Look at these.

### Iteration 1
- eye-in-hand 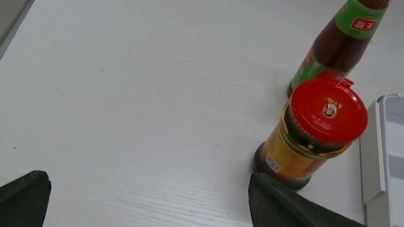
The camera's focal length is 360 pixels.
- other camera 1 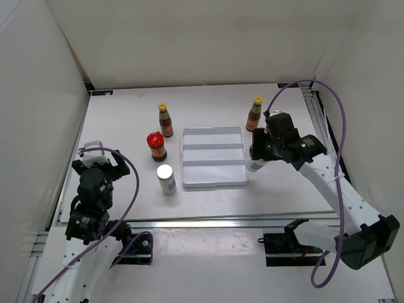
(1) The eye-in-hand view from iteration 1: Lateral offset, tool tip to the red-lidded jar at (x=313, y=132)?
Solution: Right 13.0 cm

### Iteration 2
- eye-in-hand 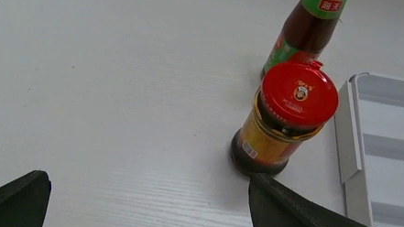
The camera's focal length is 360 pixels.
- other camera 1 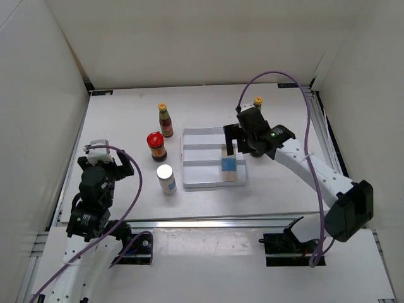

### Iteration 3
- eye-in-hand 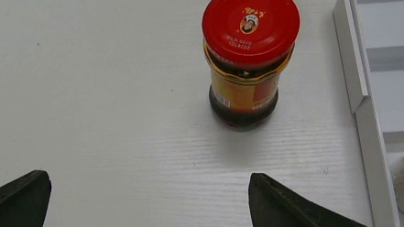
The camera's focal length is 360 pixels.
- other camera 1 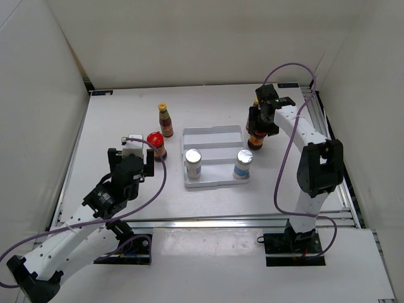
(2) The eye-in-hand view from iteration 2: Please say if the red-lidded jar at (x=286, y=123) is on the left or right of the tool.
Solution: Right
